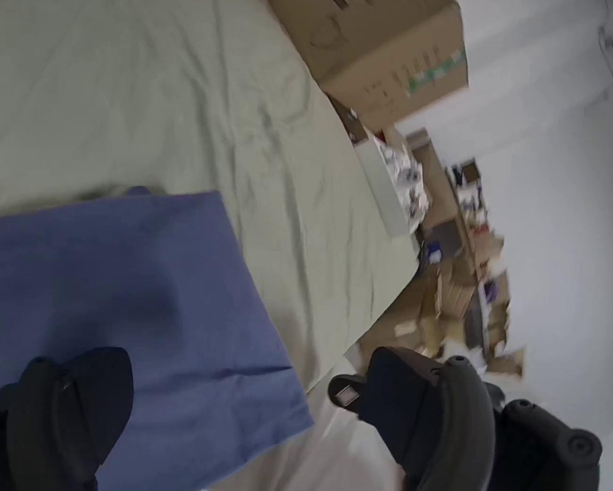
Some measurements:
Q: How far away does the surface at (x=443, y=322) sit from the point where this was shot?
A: ~49.5 inches
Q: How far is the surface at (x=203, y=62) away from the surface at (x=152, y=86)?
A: ~4.6 inches
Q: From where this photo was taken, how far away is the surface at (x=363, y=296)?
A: ~18.5 inches
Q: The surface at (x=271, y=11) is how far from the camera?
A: ~26.8 inches
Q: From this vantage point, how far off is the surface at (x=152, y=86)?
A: ~8.2 inches
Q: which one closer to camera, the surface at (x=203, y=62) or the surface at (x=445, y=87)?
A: the surface at (x=203, y=62)
